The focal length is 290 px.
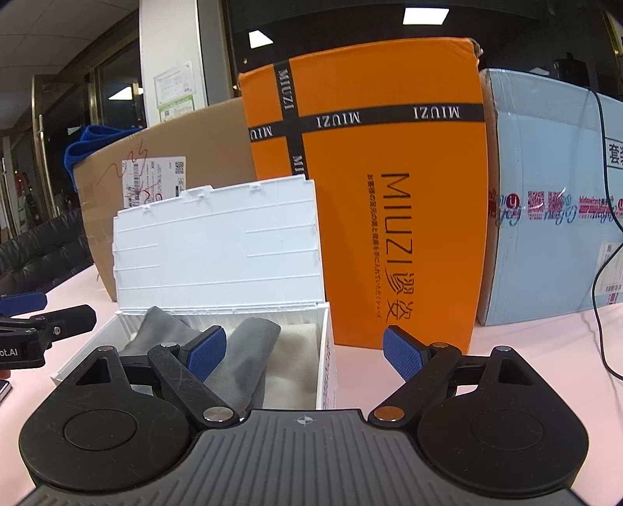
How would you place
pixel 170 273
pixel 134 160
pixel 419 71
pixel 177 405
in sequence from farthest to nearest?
pixel 134 160 > pixel 170 273 > pixel 419 71 > pixel 177 405

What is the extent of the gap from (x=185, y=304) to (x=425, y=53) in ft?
0.922

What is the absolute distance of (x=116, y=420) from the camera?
0.047 meters

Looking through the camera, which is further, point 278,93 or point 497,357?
point 278,93

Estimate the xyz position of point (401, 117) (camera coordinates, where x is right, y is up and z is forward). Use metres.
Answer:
(0.074, 0.107, 0.191)

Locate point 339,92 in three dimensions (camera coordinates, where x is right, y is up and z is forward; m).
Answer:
(0.029, 0.131, 0.199)

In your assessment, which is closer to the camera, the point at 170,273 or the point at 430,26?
the point at 170,273

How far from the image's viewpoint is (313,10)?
2443 mm

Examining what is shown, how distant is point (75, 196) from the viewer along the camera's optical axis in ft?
8.498

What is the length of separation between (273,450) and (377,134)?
8.46 inches

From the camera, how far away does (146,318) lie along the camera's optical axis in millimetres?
223

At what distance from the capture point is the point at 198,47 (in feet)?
4.352

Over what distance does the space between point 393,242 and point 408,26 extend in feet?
12.908

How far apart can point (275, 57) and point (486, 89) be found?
3.659 metres

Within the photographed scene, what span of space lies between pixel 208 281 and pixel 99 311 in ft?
1.320

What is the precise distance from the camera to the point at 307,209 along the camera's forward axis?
22.2cm

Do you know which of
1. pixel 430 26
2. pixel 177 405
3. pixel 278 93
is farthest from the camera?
pixel 430 26

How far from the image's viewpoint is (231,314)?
0.228 m

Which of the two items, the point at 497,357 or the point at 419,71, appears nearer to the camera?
the point at 497,357

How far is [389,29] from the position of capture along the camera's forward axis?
2.572 m

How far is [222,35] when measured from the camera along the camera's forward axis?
1.527 metres

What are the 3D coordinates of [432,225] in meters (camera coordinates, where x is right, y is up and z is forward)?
(0.105, 0.028, 0.217)

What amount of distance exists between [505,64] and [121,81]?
15.478 feet
